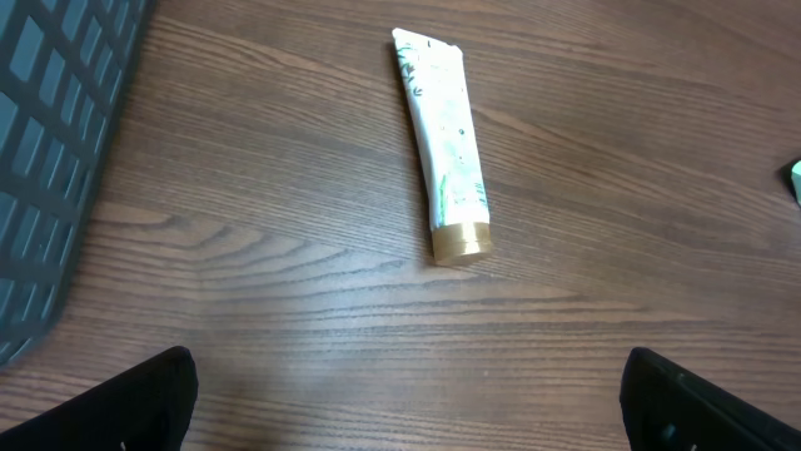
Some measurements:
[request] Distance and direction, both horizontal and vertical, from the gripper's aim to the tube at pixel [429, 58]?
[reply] 0.024 m to the right and 0.048 m up to line up with the tube.
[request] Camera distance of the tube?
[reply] About 0.357 m from the camera.
